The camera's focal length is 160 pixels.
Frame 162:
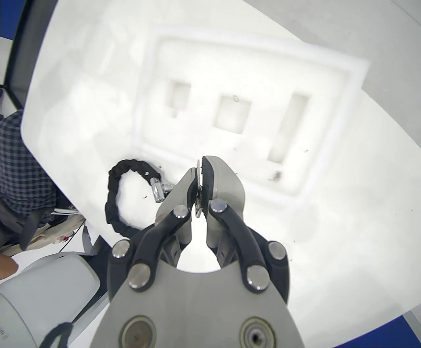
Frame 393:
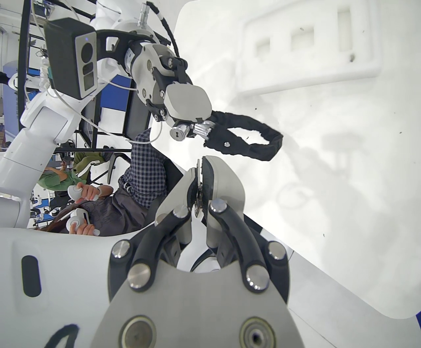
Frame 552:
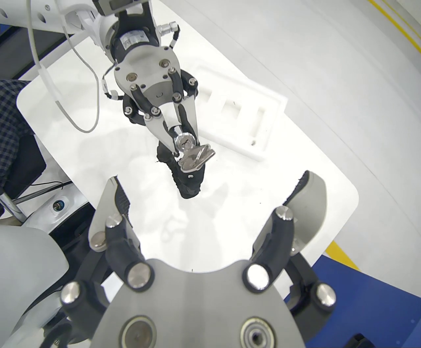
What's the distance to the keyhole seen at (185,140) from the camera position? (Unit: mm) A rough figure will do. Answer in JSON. {"answer_mm": 159}
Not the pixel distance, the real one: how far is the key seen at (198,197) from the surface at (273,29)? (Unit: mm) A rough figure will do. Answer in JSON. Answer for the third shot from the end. {"answer_mm": 245}
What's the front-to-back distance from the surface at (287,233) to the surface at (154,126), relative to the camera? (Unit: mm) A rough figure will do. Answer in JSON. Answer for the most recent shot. {"answer_mm": 94}
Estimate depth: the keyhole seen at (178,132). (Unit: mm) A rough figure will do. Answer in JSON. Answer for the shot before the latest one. {"answer_mm": 168}
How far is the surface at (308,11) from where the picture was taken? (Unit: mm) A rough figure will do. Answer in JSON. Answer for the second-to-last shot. {"answer_mm": 309}
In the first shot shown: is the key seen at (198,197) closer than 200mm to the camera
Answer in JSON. {"answer": true}
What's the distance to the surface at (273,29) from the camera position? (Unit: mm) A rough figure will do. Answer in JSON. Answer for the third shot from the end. {"answer_mm": 200}
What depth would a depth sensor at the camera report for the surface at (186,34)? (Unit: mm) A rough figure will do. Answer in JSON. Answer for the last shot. {"answer_mm": 504}
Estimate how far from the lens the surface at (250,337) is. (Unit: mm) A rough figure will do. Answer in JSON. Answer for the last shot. {"answer_mm": 44}
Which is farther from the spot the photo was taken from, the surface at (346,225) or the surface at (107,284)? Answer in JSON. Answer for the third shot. {"answer": "surface at (346,225)"}
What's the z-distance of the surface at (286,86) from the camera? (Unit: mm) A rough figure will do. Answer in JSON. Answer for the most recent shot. {"answer_mm": 1218}
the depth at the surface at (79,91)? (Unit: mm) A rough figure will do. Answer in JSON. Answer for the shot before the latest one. {"answer_mm": 157}
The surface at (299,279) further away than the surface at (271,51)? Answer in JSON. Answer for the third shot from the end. {"answer": true}
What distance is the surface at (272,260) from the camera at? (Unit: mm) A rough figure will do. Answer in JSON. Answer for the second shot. {"answer_mm": 66}
